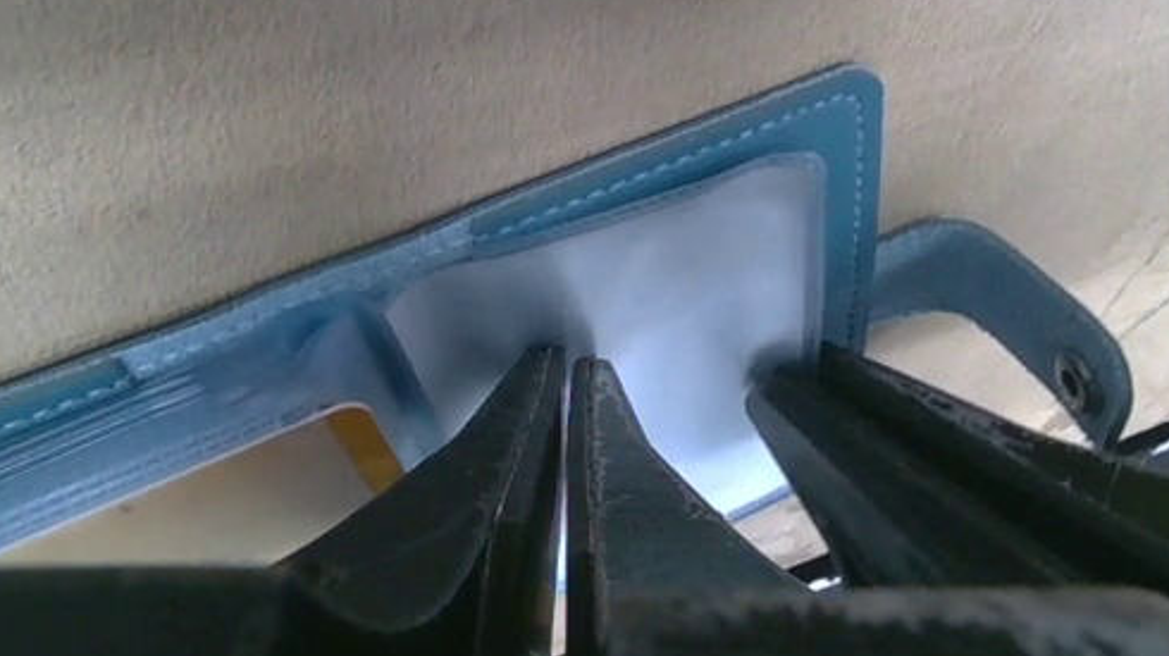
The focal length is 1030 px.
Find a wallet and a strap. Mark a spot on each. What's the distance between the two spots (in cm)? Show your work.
Wallet: at (685, 261), depth ≈ 14.4 cm
Strap: at (953, 268), depth ≈ 17.0 cm
Difference across the image ≈ 4.6 cm
Depth difference = 17.0 - 14.4 = 2.6 cm
Straight-line distance = √(difference across the image² + depth difference²) = √(4.6² + 2.6²) = 5.3 cm
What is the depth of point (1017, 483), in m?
0.131
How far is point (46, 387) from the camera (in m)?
0.117
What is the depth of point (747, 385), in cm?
16.6
